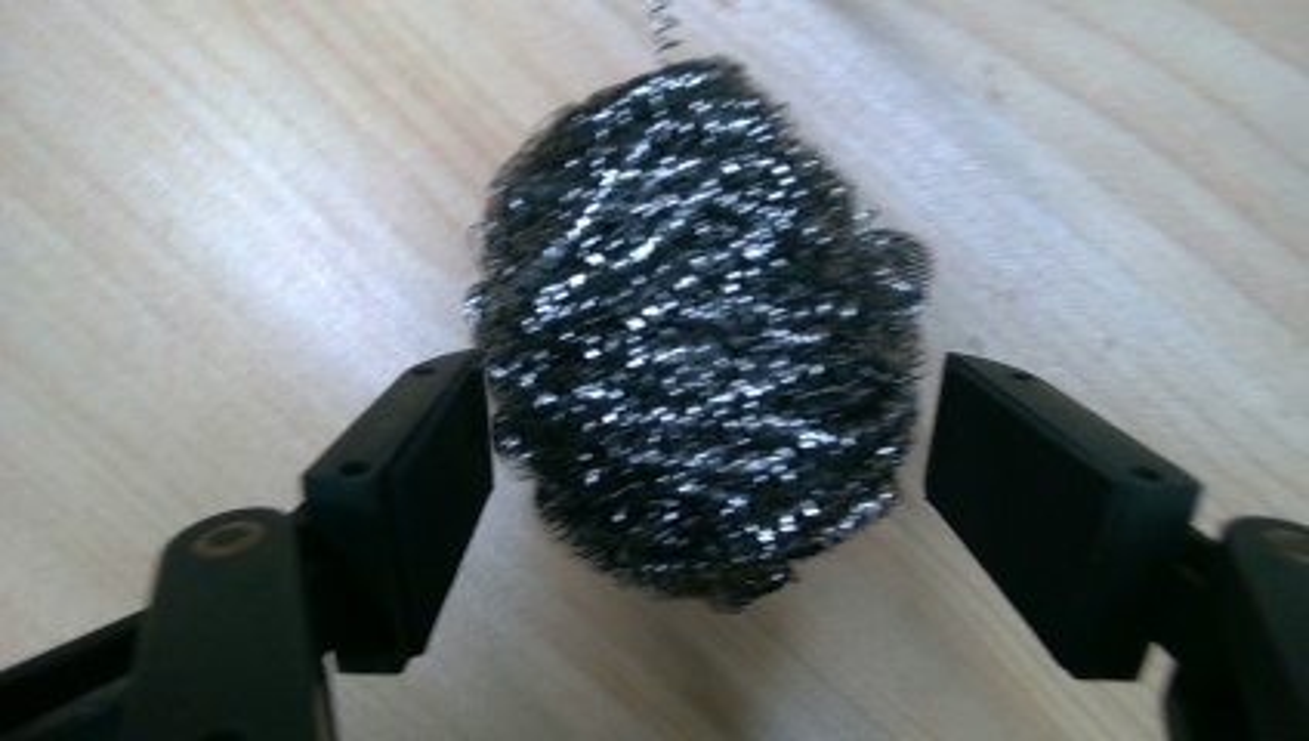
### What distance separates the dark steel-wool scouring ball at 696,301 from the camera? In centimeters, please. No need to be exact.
7 centimeters or so.

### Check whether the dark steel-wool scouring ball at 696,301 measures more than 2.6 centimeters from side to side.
Yep.

